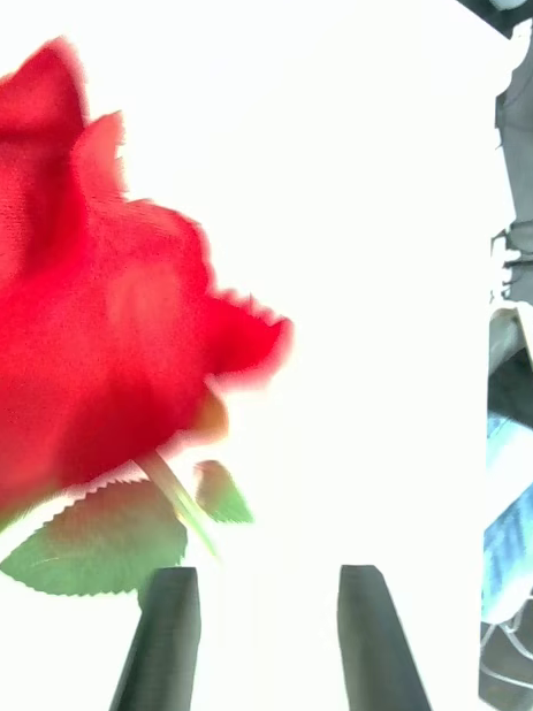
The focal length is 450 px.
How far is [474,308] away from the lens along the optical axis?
7.55 inches

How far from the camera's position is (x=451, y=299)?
0.638ft

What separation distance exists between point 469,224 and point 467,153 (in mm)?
28

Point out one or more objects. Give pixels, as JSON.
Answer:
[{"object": "red rose", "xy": [91, 330]}]

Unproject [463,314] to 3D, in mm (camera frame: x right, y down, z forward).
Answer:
(84, -17, 193)

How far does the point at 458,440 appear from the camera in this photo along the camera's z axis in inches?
7.91

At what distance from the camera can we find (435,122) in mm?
182

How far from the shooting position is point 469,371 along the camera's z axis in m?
0.20

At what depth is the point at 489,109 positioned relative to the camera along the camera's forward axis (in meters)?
0.18

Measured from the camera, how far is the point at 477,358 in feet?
0.64

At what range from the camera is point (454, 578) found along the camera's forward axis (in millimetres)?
209

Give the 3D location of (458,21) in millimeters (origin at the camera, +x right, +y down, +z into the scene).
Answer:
(61, -107, 144)
